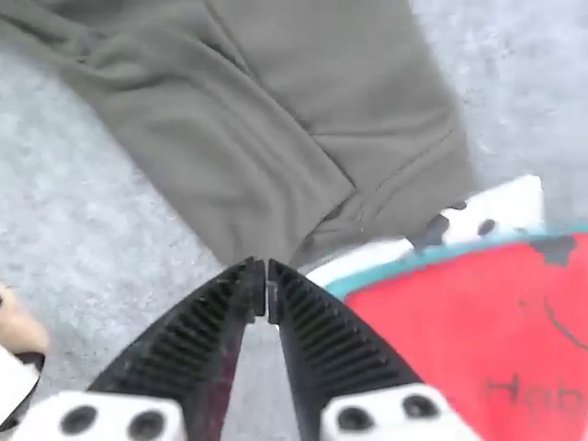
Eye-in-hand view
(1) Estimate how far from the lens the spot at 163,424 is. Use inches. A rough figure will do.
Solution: 3 inches
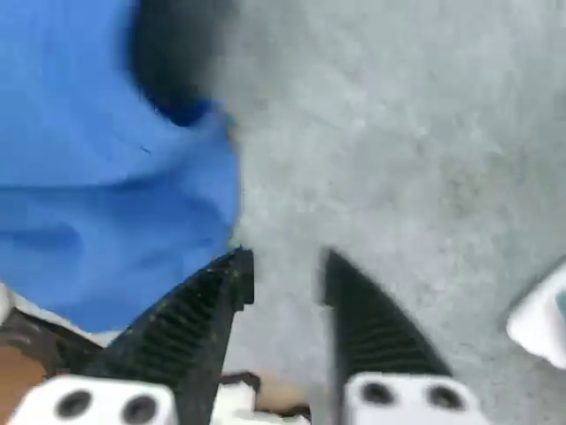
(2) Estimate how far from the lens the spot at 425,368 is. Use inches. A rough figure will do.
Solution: 3 inches
